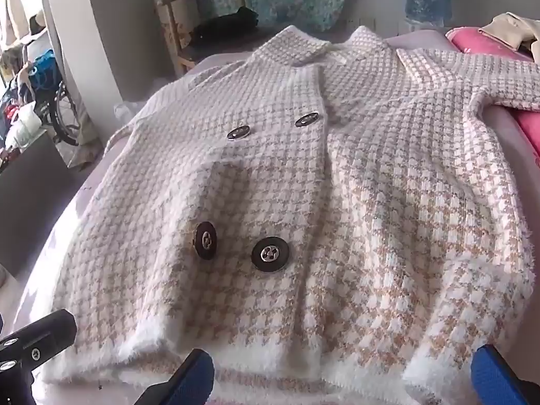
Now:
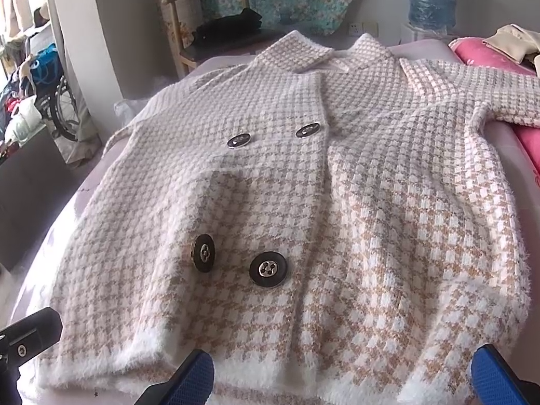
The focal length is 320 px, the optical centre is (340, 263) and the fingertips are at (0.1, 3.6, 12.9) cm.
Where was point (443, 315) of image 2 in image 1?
[447, 293]
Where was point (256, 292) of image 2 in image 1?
[258, 277]
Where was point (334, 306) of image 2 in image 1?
[337, 288]
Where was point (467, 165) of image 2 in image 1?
[466, 148]
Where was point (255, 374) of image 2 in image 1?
[258, 358]
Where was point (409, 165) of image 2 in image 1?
[409, 150]
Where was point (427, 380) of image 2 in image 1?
[433, 356]
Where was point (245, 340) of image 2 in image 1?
[248, 325]
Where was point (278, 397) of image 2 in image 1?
[281, 381]
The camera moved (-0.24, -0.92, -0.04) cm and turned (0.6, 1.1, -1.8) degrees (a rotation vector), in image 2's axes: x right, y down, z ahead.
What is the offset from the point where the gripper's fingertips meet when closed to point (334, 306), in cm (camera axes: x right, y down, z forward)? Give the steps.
In image 1: (337, 288)
Lens distortion: small
Corrected for the turn = (337, 288) rotated by (-0.6, -1.1, 1.8) degrees = (330, 291)
Parallax in y = 291 − 306 = -15 px
Pixels from centre = 291 − 263 = 28 px
Depth = (focal length × move down − pixels from centre × move ahead) / parallax = (320 × (-0.92) − 28 × (-0.04)) / (-15) = (-294.4 − (-1.12)) / (-15) = -293.28 / (-15) = 19.6 cm
Right of the camera = (x − centre x) × depth / focal length = (334 − 340) × 19.6 / 320 = -0.4 cm
Down from the camera = (y − centre y) × depth / focal length = (306 − 263) × 19.6 / 320 = 2.6 cm
From the fingertips = (right, down, depth) − fingertips = (-0.4, 2.6, 19.6) − (0.1, 3.6, 12.9) = (-0.5, -1.0, 6.7) cm
Between the fingers? no
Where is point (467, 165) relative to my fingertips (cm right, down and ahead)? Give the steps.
In image 1: (466, 148)
Lens distortion: too large to triangulate
Depth by eye ≈ 26.2 cm
Right of the camera ≈ 11.4 cm
Down from the camera ≈ -8.8 cm
From the fingertips = (right, down, depth) − fingertips = (11.4, -8.8, 26.2) − (0.1, 3.6, 12.9) = (11.3, -12.4, 13.3) cm
Between the fingers? no
